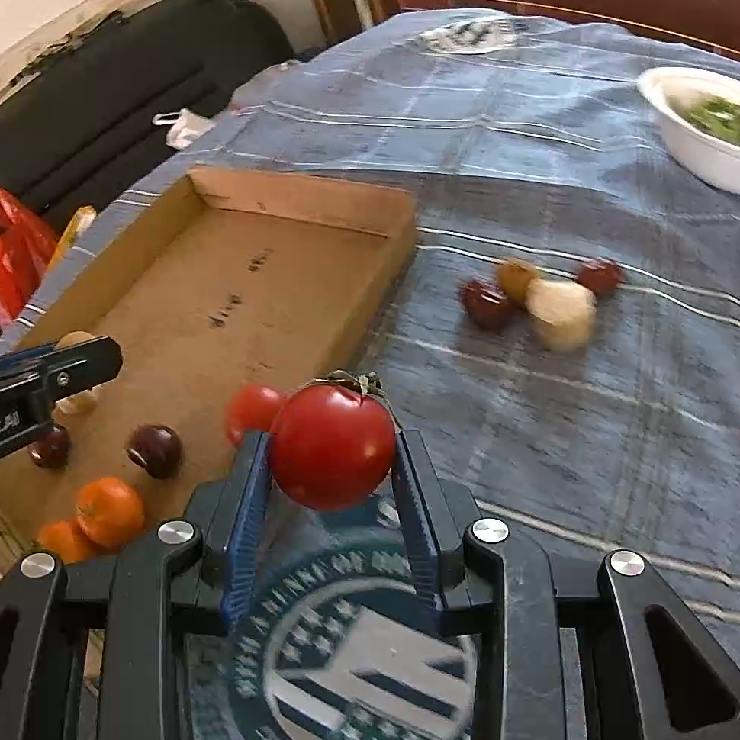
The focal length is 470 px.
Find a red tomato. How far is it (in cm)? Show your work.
Position in the image: (335, 439)
Edge pixels: (273, 424), (387, 472)
Size in pixels = sqrt((387 - 273)**2 + (472 - 424)**2) = 124 px
Real size ~ 3.0 cm
Depth = focal length * real size / size in pixels = 470 * 3.0 / 124 = 11.4 cm
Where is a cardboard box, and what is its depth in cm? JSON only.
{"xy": [241, 277], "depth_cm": 30.9}
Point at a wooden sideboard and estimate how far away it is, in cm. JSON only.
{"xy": [657, 1], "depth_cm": 48.4}
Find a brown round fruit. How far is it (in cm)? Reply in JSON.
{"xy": [152, 445], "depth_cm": 21.4}
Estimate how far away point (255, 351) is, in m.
0.264
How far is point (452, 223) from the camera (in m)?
0.295
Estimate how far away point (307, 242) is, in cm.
31.6
